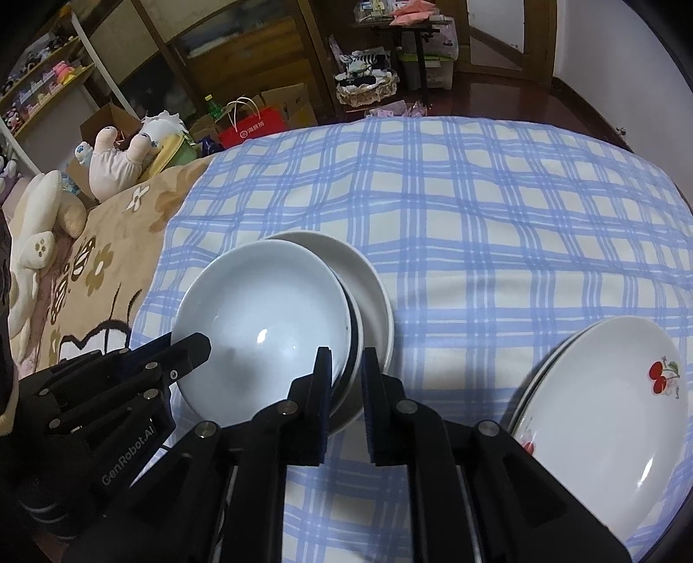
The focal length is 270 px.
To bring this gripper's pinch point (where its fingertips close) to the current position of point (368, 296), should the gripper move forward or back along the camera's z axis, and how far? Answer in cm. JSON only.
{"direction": "forward", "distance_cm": 2.3}

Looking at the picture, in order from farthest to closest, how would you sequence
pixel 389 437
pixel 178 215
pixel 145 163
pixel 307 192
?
pixel 145 163, pixel 178 215, pixel 307 192, pixel 389 437

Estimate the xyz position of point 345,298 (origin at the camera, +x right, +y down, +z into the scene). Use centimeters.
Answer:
(0.0, 0.5, 12.2)

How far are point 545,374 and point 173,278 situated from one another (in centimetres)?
34.8

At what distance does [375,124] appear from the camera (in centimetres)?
29.7

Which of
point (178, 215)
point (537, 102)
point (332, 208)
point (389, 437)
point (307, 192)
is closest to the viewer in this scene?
point (389, 437)

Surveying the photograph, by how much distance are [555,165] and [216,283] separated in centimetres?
35.6

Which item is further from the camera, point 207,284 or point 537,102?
point 537,102

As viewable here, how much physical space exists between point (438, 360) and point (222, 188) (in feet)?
1.093

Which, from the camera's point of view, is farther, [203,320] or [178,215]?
[178,215]

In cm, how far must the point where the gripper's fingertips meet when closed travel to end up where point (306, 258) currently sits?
5.6

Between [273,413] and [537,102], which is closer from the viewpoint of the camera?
[273,413]

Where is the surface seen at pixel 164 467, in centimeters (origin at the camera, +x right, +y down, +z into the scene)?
(-4.7, 4.6, 4.5)

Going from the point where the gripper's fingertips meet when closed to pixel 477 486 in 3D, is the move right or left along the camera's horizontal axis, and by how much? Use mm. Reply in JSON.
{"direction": "right", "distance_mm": 33}

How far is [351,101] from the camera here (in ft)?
3.051

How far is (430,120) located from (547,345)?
291 millimetres

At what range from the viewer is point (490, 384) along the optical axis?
0.150m

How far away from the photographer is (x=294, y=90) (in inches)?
33.70

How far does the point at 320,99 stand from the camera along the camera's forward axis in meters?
1.032

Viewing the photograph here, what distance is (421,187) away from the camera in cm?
23.2

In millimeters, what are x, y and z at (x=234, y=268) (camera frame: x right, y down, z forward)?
(-68, -12, 153)

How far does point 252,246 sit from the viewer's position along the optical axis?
0.484ft

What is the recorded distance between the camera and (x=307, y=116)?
37.27 inches

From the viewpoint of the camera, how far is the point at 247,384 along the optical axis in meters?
0.152

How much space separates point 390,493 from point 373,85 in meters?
1.204

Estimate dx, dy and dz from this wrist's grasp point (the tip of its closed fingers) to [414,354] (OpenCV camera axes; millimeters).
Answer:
(45, 8, 42)

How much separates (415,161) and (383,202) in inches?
2.85
